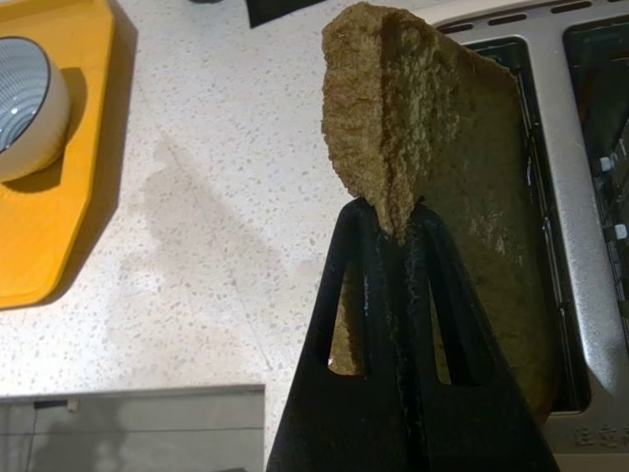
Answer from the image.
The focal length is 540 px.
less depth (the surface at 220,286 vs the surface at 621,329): the surface at 621,329
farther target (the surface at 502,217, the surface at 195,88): the surface at 195,88
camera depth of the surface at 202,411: 127 centimeters
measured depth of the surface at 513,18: 21 centimeters
